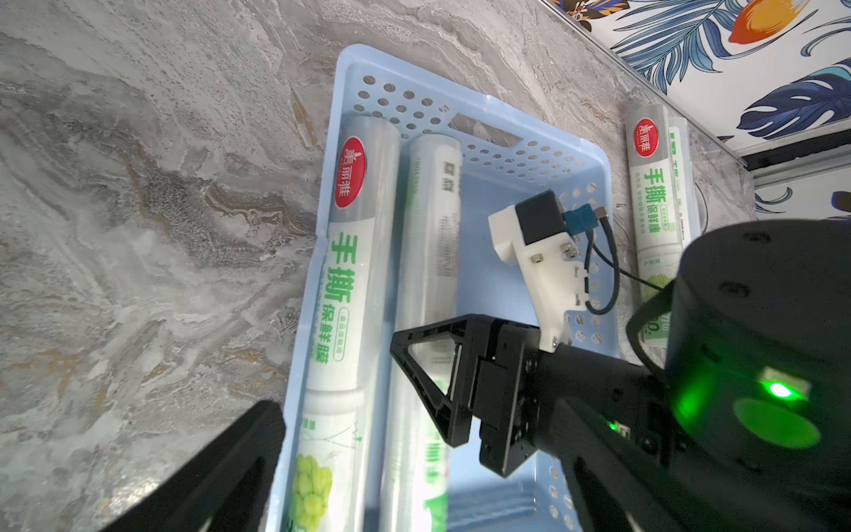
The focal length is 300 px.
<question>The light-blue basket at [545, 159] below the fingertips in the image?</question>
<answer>No</answer>
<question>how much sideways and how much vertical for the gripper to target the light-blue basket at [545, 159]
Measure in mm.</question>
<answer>Right: 119 millimeters, then up: 33 millimeters</answer>
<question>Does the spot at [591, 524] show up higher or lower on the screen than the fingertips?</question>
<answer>Lower</answer>
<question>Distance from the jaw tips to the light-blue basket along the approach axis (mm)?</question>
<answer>Roughly 222 millimeters</answer>
